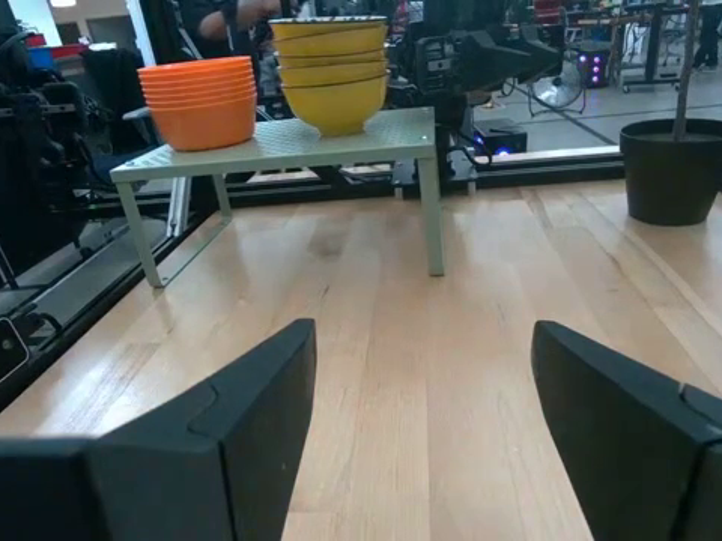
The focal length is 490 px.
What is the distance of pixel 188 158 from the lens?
1.808ft

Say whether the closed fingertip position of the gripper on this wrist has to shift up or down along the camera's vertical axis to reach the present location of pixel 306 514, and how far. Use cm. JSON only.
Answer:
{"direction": "down", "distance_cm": 12.9}

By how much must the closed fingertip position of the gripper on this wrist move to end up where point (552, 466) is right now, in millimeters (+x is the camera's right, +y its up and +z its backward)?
(107, -106, -191)

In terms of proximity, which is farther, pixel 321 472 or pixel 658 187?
pixel 658 187

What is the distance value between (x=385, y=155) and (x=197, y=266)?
1.063ft

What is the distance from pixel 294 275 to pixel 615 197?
48.7 cm

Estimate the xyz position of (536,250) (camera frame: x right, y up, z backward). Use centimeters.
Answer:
(21.2, 2.5, -57.8)

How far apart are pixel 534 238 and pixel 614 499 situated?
0.57 metres

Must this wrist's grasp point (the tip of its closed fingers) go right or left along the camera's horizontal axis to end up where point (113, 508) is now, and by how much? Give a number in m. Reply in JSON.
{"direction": "left", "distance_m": 0.034}

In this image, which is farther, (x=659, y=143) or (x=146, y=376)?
(x=659, y=143)

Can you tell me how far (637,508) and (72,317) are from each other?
60.4 cm

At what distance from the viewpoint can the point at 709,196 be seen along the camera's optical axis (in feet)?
1.85

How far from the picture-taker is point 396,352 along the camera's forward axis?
0.43 m

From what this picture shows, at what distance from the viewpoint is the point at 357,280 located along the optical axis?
0.56m

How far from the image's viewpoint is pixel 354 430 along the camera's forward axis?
349mm

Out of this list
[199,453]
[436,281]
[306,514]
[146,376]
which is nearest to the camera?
[199,453]

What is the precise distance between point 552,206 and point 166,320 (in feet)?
1.78

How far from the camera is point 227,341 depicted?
478mm

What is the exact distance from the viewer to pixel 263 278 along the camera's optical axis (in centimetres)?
60.1

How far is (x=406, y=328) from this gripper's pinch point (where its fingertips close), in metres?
0.35

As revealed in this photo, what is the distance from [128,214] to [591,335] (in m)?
0.50

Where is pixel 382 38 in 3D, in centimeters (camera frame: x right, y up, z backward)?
(2.3, 24.3, -50.3)

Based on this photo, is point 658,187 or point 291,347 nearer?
point 291,347

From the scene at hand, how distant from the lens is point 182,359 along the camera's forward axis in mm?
457

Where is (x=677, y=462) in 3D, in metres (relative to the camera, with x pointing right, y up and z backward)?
(0.041, -0.025, -0.060)

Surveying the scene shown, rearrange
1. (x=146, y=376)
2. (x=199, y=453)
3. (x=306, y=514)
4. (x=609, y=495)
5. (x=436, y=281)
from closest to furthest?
1. (x=199, y=453)
2. (x=609, y=495)
3. (x=306, y=514)
4. (x=146, y=376)
5. (x=436, y=281)

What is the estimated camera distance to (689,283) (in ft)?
1.54
